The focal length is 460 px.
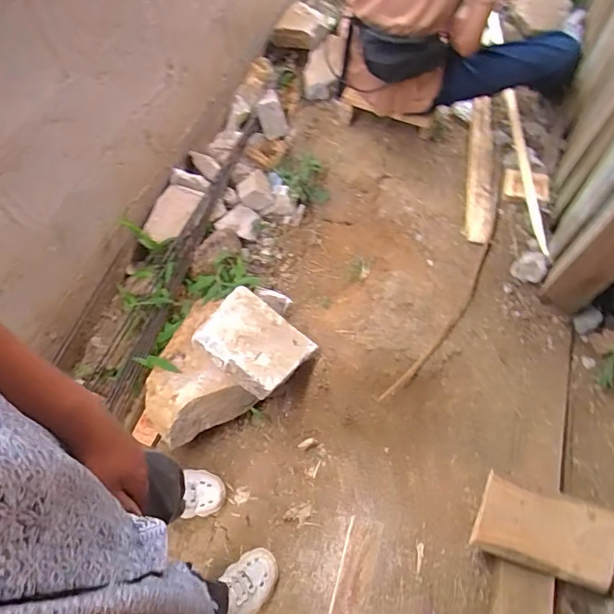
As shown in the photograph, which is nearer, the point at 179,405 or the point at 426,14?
the point at 179,405

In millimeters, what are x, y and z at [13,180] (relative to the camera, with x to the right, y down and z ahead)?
(-607, -262, 951)

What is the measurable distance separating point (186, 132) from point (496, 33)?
1.183m

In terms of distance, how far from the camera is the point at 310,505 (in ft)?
3.920

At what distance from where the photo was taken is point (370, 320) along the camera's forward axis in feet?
4.139

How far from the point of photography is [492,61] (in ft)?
4.392

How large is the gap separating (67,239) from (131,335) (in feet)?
1.134

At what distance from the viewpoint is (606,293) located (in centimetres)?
137.0

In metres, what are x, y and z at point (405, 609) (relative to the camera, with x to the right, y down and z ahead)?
(0.239, 0.734, 1.112)

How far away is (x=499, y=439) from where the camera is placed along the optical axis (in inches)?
48.97

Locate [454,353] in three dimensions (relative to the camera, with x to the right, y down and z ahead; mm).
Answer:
(412, 129, 1281)

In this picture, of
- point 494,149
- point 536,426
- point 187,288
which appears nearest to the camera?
point 536,426

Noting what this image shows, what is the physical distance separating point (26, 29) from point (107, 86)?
0.237m

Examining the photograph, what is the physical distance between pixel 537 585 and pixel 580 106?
152.1 centimetres

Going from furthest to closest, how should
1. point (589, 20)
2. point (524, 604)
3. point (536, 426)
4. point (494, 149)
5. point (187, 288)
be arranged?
point (589, 20), point (494, 149), point (187, 288), point (536, 426), point (524, 604)

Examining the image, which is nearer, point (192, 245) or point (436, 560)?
point (436, 560)

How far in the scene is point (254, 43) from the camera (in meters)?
1.627

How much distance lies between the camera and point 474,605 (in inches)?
43.75

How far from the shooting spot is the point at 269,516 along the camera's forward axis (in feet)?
3.912

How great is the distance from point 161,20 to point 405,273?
3.021 feet

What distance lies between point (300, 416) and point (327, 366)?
0.521ft

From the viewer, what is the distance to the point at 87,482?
0.334m
